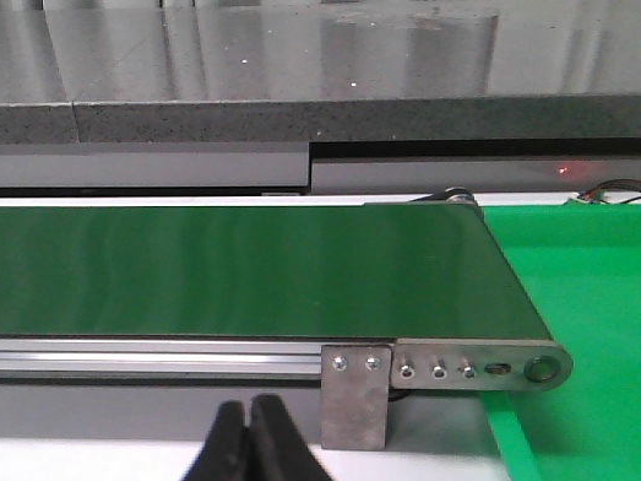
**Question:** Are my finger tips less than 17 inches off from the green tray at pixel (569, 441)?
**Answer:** yep

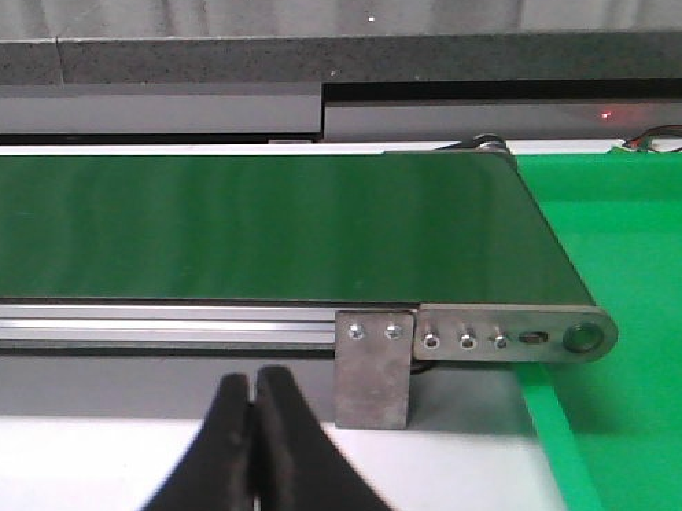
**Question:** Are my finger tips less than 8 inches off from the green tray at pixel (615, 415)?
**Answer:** nope

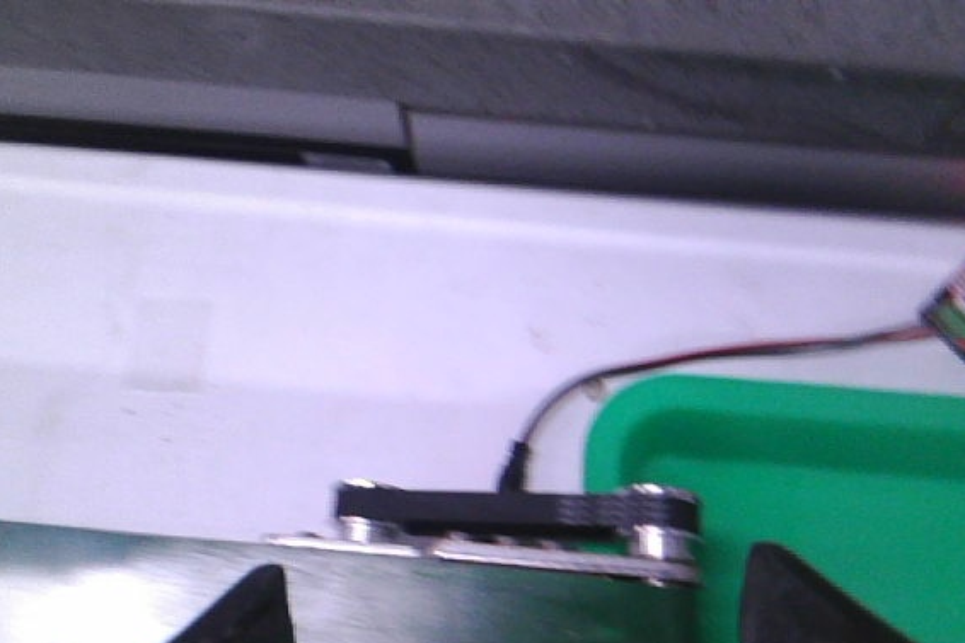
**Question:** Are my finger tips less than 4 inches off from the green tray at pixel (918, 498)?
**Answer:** nope

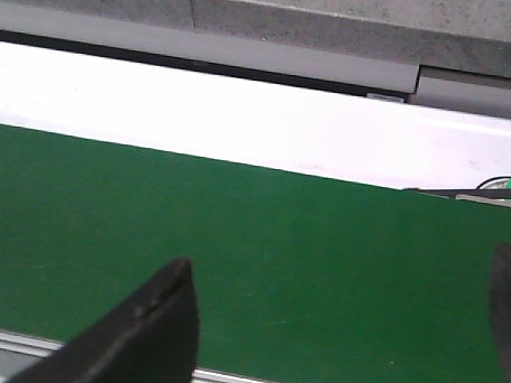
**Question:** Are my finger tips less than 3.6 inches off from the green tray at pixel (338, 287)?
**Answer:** nope

